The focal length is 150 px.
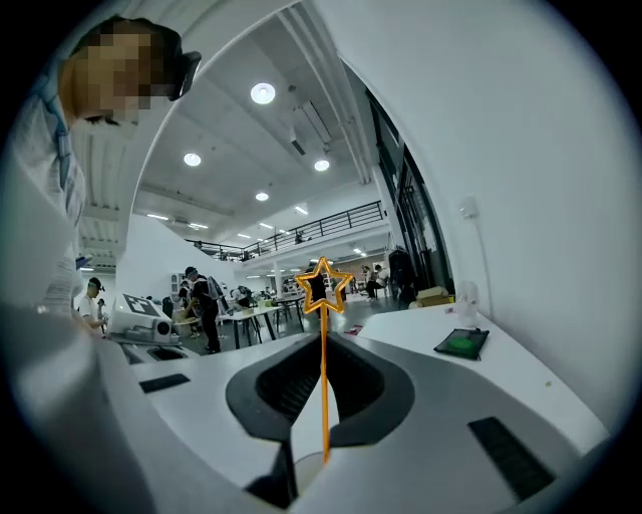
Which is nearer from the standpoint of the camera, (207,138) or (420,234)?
(420,234)

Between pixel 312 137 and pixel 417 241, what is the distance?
400.1 cm

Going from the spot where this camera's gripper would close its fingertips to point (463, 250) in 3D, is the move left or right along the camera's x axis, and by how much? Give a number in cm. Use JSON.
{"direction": "right", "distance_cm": 78.7}

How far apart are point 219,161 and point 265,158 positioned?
148.7 centimetres

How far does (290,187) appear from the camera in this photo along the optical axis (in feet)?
18.18

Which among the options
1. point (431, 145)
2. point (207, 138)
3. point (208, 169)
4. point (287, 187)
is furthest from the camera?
point (287, 187)

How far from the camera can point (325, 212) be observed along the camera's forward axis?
565.4 cm

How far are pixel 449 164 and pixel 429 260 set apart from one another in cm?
205.2

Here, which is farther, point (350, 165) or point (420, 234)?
point (350, 165)

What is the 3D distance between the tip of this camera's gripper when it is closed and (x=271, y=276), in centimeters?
638.8

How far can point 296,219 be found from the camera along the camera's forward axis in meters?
6.03

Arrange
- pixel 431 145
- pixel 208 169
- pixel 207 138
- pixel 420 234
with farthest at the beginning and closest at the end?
pixel 208 169 → pixel 207 138 → pixel 420 234 → pixel 431 145

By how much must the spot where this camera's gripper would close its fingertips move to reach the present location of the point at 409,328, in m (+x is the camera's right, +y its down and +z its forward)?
(0.413, 0.278, 0.518)

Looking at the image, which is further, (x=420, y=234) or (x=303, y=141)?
(x=303, y=141)

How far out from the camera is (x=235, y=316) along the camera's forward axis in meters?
1.73

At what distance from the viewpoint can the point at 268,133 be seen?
11.056 feet

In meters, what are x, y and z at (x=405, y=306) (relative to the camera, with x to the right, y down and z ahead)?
(1.912, 1.119, 3.210)

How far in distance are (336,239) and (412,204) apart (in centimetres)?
318.9

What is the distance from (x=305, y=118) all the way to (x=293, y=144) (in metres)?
0.76

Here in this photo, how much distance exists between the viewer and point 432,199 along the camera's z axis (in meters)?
0.90

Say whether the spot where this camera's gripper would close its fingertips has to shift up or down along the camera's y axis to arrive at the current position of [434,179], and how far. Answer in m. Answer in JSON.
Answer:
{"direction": "up", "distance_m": 0.570}

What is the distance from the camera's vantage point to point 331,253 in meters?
5.65

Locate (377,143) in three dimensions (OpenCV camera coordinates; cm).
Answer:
(149.9, -323.1, 349.9)

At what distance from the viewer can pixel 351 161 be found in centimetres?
482.7

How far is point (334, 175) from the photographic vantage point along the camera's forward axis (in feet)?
17.10

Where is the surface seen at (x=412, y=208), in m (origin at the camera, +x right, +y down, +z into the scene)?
(1.608, -0.915, 2.443)

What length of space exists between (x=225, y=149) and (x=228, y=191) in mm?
1938
